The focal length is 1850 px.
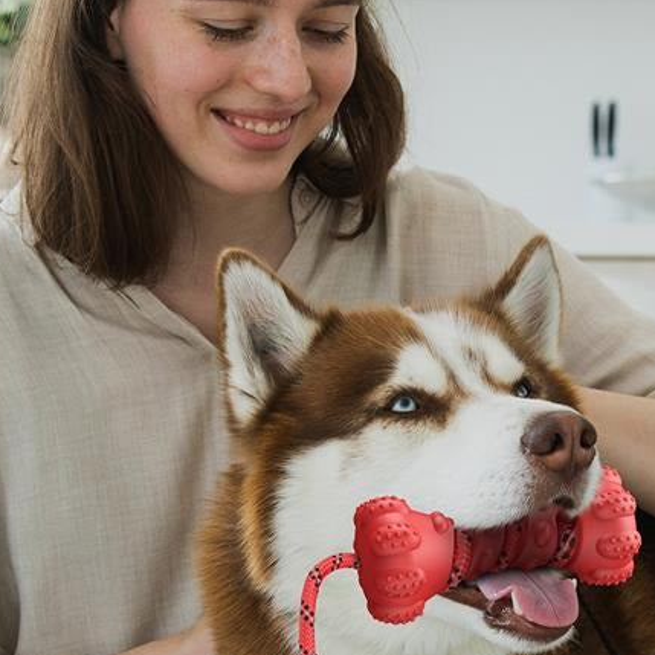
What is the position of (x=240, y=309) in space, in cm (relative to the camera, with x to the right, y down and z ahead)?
(-7, -1, 153)

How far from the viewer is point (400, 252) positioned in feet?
6.23

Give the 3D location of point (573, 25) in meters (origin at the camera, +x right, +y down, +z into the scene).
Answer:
(0.79, -0.96, 6.00)

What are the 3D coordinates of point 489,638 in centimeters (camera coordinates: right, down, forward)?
(12, 24, 139)

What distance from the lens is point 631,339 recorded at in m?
1.87

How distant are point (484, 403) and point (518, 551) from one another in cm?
12

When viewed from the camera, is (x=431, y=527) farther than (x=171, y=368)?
No

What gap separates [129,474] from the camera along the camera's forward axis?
175 cm

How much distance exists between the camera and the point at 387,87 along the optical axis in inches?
76.8

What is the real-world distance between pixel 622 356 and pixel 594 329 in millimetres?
40

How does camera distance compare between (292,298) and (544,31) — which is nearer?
(292,298)

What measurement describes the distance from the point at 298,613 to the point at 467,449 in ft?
0.83

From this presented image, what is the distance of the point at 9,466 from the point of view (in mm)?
1735

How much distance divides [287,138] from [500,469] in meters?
0.53

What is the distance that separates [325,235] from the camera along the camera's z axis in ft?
6.20

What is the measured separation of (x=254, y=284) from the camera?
4.99 ft

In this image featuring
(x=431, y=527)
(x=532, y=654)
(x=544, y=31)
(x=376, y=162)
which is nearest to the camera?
(x=431, y=527)

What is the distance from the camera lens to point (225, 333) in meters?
1.53

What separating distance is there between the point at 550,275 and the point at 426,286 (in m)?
0.28

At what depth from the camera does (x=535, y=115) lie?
6037 mm

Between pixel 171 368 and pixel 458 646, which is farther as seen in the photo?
pixel 171 368

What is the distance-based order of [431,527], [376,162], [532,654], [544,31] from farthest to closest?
[544,31] > [376,162] > [532,654] > [431,527]

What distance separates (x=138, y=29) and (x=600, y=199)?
4315 millimetres
